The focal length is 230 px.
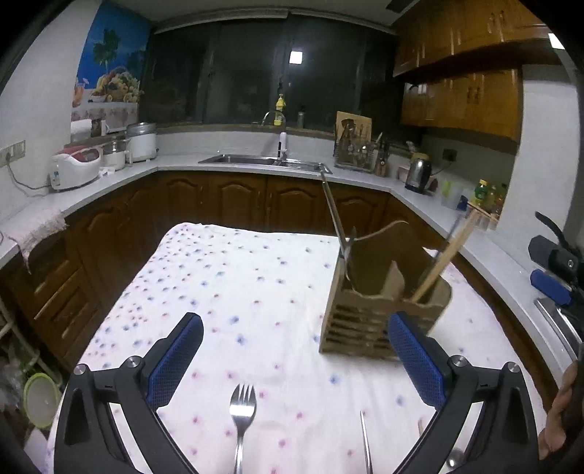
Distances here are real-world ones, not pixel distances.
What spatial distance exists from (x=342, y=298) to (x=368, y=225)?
1194 mm

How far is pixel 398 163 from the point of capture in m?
1.655

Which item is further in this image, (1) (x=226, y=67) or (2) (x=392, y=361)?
(1) (x=226, y=67)

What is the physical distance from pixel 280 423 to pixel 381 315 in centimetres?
17.3

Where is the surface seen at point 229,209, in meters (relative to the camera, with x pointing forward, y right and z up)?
(1.285, -0.395, 0.239)

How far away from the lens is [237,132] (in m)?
1.557

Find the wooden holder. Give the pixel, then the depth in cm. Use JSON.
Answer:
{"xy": [383, 310], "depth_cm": 24.2}

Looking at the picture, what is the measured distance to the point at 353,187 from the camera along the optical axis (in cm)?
123.1

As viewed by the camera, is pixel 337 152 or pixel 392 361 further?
pixel 337 152

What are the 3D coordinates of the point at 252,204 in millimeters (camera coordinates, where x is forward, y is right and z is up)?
(1275, -253, 259)

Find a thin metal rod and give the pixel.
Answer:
[365, 441]

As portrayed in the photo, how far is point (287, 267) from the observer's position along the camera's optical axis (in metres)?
0.460

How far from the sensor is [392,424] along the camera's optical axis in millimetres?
194

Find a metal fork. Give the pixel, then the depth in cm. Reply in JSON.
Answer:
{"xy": [242, 412], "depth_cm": 20.1}

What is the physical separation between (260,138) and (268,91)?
46.6 centimetres

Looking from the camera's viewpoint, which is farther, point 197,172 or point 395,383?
point 197,172

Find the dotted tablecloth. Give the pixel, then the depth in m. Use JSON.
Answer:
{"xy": [226, 284], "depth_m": 0.394}

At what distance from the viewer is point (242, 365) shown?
0.259 m

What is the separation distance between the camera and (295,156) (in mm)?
1647

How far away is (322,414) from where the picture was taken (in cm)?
21.1

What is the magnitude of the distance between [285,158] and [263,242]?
121.5cm
